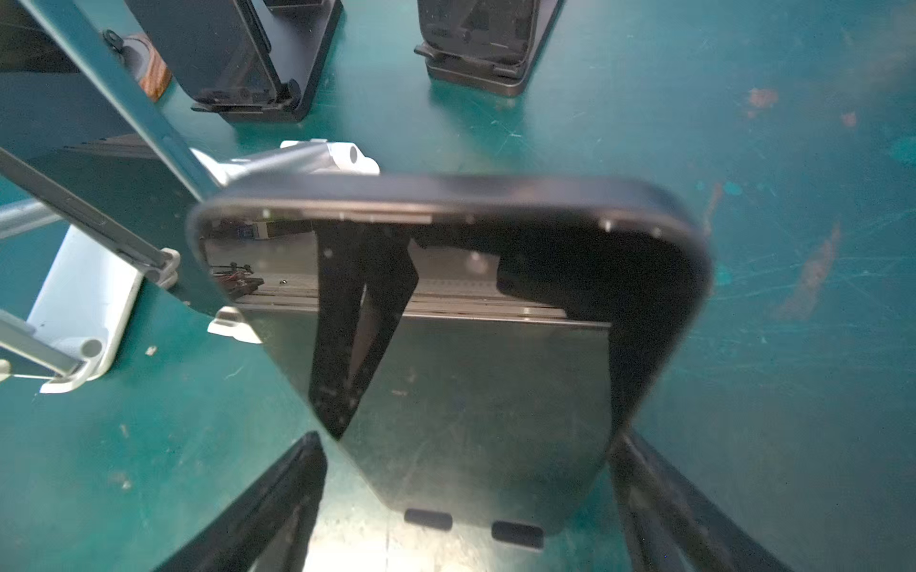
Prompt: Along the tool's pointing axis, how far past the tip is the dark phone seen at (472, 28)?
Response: 16.5 centimeters

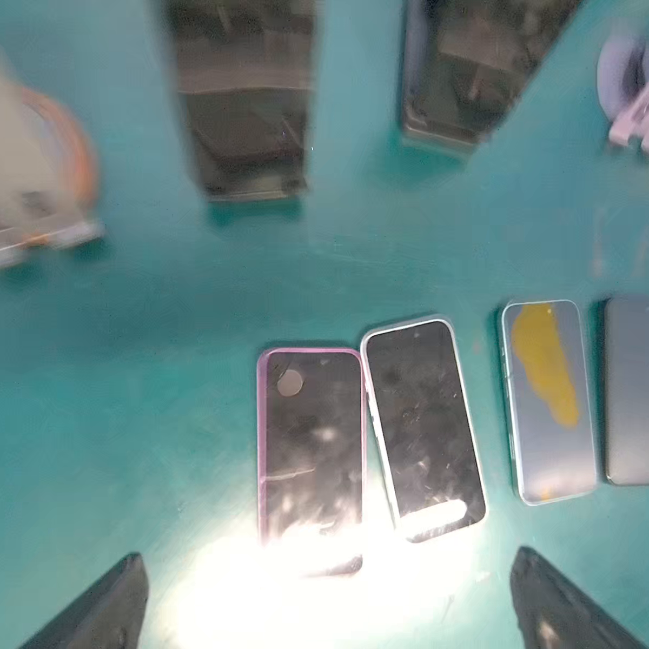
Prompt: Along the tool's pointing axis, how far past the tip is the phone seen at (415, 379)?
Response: 15.8 centimeters

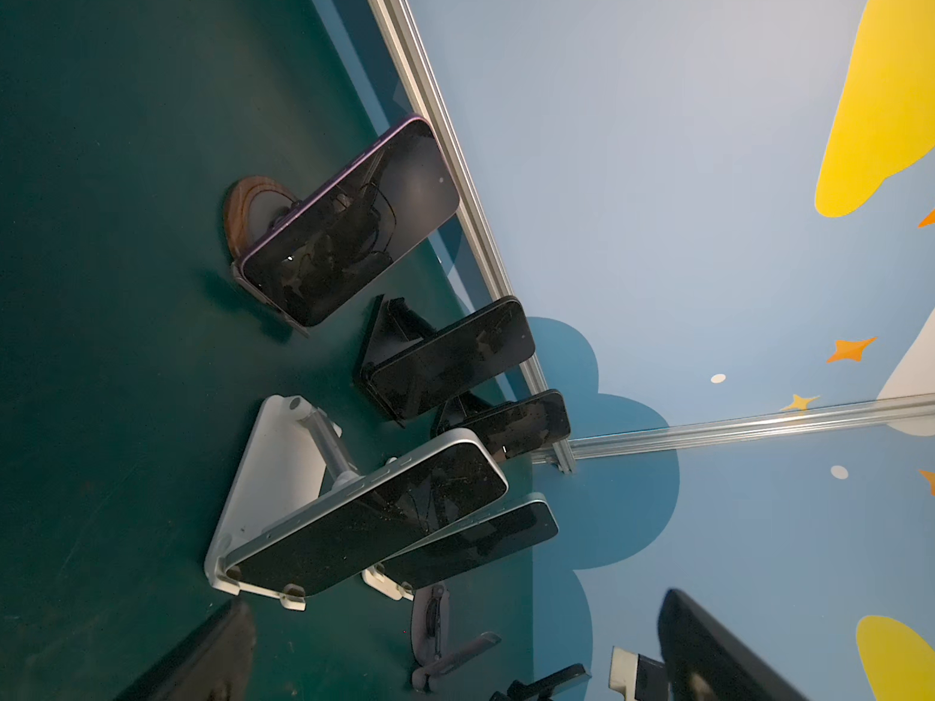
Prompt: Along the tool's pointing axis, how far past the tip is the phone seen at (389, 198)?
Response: 20.4 centimeters

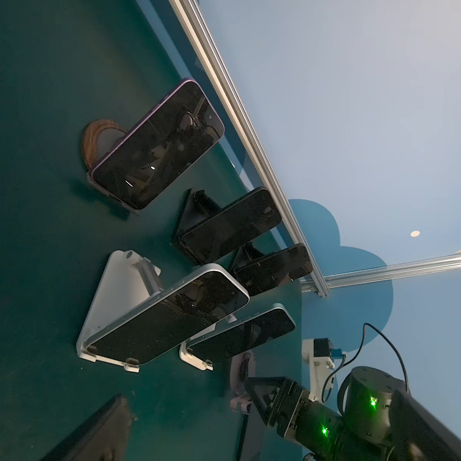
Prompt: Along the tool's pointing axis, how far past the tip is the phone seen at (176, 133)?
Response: 22.8 centimeters

